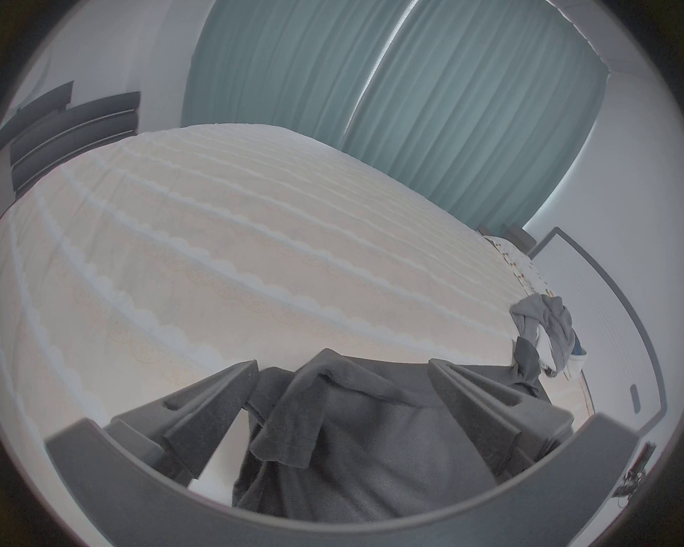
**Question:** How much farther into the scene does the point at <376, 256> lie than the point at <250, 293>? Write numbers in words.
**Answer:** One hundred twenty-five millimetres

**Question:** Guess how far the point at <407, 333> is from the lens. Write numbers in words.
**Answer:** One hundred ninety-four millimetres

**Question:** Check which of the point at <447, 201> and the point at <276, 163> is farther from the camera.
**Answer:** The point at <447, 201>

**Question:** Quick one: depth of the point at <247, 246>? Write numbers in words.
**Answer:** One hundred eighty-five millimetres

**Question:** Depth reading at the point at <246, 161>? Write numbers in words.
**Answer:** Three hundred thirty-nine millimetres

